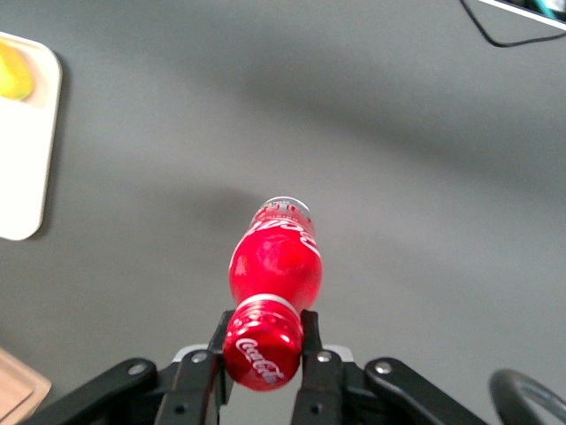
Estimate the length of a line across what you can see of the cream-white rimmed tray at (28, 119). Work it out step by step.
Real size ≈ 26.0 cm
Edges: (30, 41), (30, 235)
Size in pixels = 235 − 41 = 194 px
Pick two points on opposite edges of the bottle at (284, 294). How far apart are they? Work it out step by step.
Real size ≈ 4.2 cm
Edges: (231, 290), (315, 297)
Size in pixels = √((315 − 231)² + (297 − 290)²) = 84 px
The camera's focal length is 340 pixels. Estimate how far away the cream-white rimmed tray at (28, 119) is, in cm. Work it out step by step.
Distance from the camera = focal length × real size / size in pixels = 340 × 26.0 / 194 = 45.6 cm
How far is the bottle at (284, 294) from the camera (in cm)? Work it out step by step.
Distance from the camera = focal length × real size / size in pixels = 340 × 4.2 / 84 = 17.0 cm
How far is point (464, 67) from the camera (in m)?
0.419
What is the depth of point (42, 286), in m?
0.498
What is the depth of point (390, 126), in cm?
43.5
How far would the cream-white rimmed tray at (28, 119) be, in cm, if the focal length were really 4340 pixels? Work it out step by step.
Distance from the camera = focal length × real size / size in pixels = 4340 × 26.0 / 194 = 581.6 cm
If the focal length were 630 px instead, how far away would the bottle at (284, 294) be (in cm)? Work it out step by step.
Distance from the camera = focal length × real size / size in pixels = 630 × 4.2 / 84 = 31.5 cm
